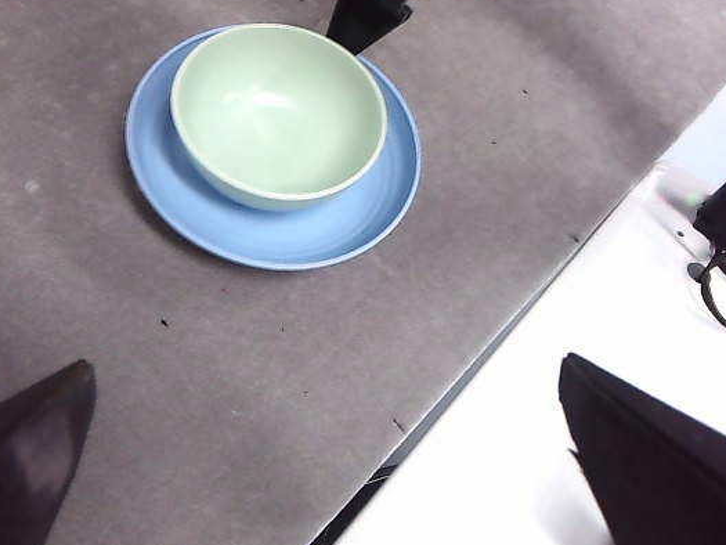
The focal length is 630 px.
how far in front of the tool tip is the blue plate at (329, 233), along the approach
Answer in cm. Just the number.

30.1

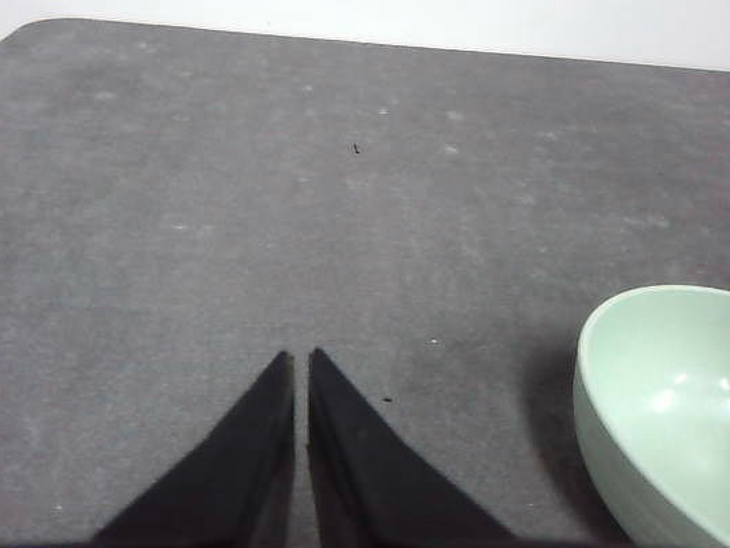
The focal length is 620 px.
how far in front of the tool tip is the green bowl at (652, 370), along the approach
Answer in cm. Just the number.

12.5

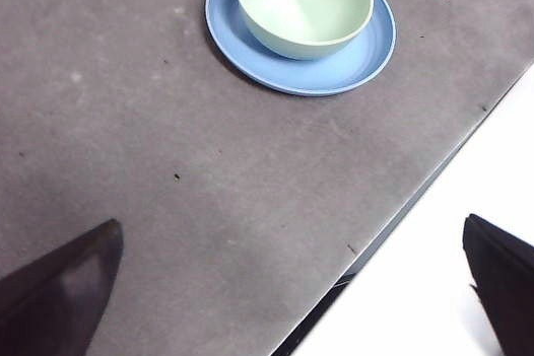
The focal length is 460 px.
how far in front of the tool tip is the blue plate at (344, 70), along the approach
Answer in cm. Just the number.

35.7

